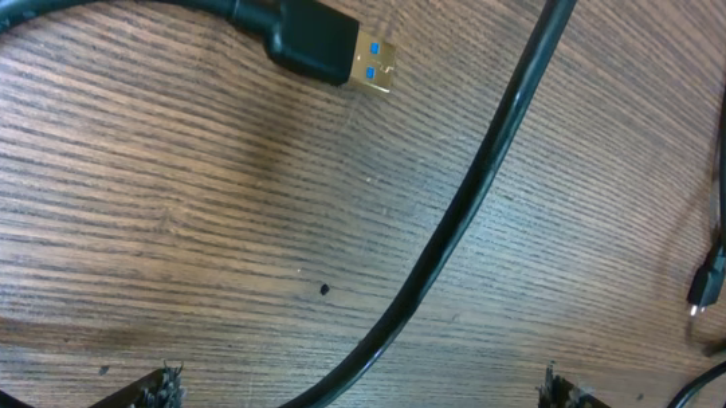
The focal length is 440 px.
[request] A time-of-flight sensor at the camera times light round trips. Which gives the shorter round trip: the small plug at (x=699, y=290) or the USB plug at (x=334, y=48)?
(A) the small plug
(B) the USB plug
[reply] (B) the USB plug
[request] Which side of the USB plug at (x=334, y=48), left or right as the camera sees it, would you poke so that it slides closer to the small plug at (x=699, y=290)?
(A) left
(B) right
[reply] (A) left
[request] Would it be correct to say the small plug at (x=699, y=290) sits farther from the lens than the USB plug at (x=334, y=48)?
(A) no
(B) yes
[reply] (B) yes
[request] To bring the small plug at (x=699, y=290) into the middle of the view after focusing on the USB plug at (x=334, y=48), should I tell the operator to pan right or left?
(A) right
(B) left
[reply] (A) right
